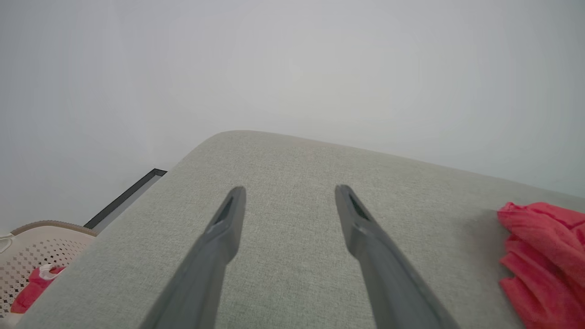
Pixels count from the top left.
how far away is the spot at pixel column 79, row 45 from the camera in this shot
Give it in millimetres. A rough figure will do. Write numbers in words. Five hundred twenty-four millimetres
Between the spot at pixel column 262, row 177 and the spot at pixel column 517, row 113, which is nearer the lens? The spot at pixel column 262, row 177
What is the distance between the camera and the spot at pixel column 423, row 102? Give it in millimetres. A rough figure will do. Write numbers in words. Five hundred thirty-three millimetres
